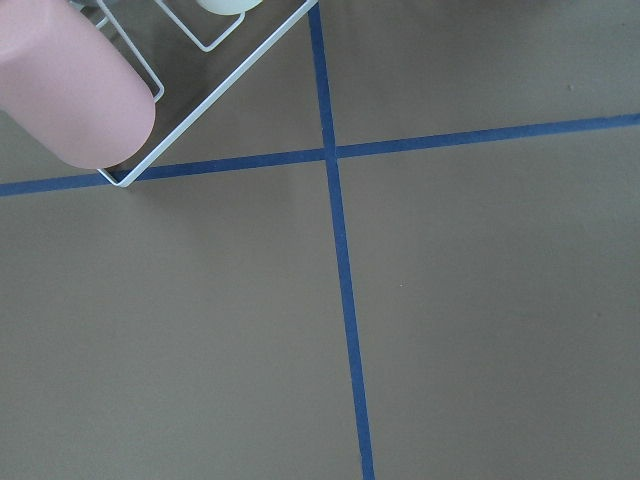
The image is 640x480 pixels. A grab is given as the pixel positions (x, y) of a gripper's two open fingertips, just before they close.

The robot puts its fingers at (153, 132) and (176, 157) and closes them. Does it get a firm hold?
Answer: Yes

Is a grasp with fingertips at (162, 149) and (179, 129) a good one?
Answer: No

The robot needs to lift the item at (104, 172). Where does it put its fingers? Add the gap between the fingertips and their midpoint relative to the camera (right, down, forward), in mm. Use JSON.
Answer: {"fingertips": [[159, 132], [182, 145]], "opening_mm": 21, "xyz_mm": [-121, -84, 376]}

